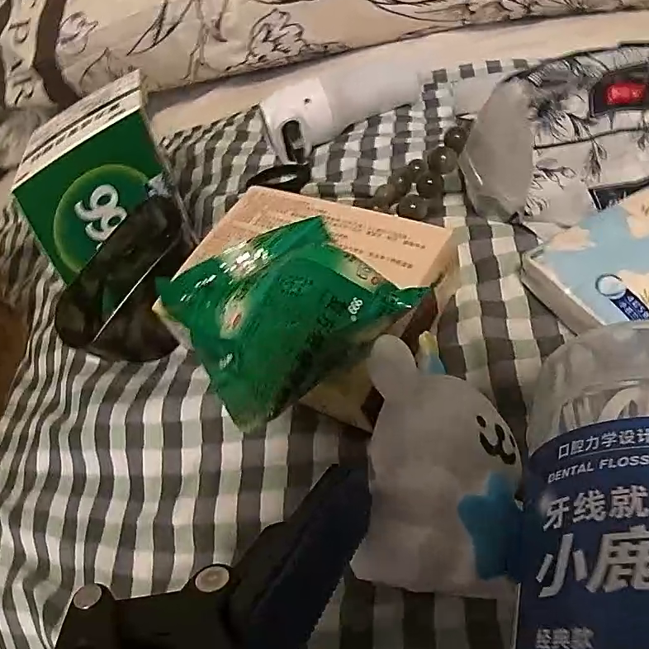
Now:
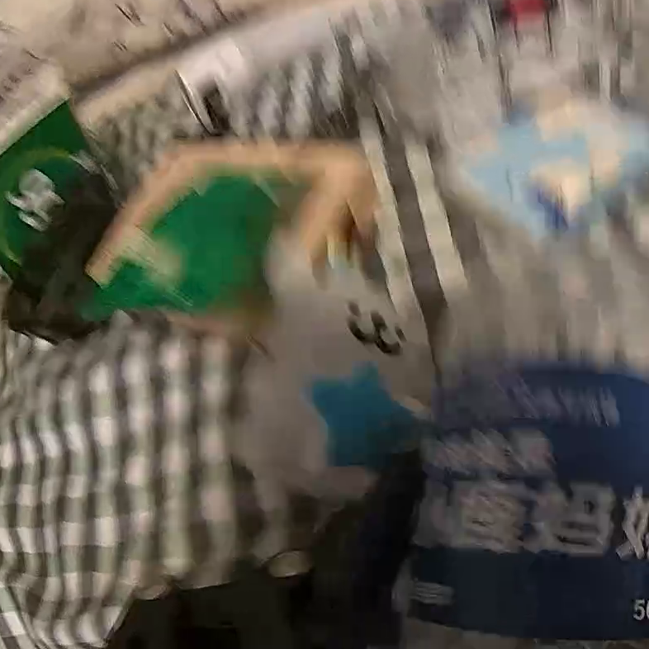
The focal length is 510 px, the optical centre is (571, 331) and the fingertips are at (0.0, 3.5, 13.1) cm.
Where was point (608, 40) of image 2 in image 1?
out of view
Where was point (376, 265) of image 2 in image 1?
[453, 348]
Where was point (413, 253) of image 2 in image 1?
[492, 341]
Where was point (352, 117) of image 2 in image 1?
[437, 187]
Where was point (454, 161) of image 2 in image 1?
[540, 248]
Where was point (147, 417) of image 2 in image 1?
[198, 460]
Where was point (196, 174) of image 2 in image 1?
[278, 223]
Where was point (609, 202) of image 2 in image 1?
out of view
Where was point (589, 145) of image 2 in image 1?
out of view
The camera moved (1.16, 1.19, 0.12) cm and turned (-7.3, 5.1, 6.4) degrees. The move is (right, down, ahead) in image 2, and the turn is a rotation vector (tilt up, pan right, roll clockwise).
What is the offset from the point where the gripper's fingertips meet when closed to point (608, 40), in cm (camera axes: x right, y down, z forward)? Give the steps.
In image 1: out of view, so can't triangulate
Estimated depth ≈ 24.0 cm
Right of the camera ≈ 2.0 cm
Down from the camera ≈ -15.6 cm
Offset = (right, down, depth) − fingertips = (2.0, -15.6, 24.0) − (0.0, 3.5, 13.1) = (2.0, -19.1, 10.9) cm
If I closed now, would that point be between the fingertips? no
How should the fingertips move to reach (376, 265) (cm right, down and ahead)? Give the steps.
In image 1: (453, 348)
Lens distortion: too large to triangulate
Estimated depth ≈ 16.6 cm
Right of the camera ≈ -6.7 cm
Down from the camera ≈ -2.3 cm
Offset = (right, down, depth) − fingertips = (-6.7, -2.3, 16.6) − (0.0, 3.5, 13.1) = (-6.7, -5.8, 3.5) cm
If I closed now, would that point be between the fingertips? no
